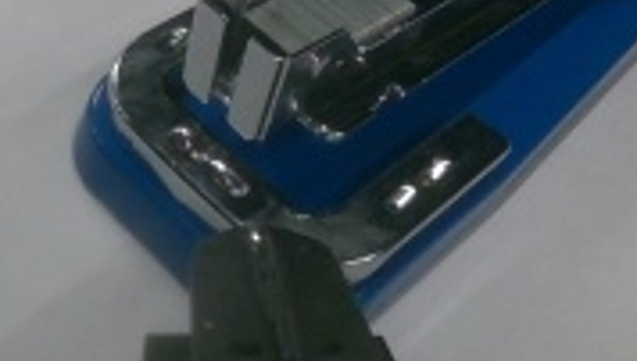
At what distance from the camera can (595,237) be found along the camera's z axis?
0.481ft

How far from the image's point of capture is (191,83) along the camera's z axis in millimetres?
104

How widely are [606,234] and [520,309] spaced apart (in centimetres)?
2.6

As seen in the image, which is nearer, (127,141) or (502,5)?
(127,141)

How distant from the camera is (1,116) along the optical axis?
12.9cm

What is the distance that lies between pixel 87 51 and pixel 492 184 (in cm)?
7.6

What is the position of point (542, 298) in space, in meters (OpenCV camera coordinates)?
(0.036, 0.020, 0.135)

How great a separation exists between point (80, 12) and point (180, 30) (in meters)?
0.035

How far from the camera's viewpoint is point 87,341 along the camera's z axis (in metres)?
0.108

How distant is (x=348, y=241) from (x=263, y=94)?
2.6 centimetres

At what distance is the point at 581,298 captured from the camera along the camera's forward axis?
0.138 m

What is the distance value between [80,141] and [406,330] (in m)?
0.061

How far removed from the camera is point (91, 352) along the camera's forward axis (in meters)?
0.108

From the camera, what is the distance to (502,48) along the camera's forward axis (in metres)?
0.144

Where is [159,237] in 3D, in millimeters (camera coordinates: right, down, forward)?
(-24, 9, 116)

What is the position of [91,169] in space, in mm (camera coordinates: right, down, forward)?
(-37, -2, 122)

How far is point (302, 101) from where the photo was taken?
0.108m

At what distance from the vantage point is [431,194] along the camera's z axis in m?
0.122

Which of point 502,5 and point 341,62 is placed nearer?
point 341,62

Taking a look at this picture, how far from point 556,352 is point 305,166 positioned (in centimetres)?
5.1
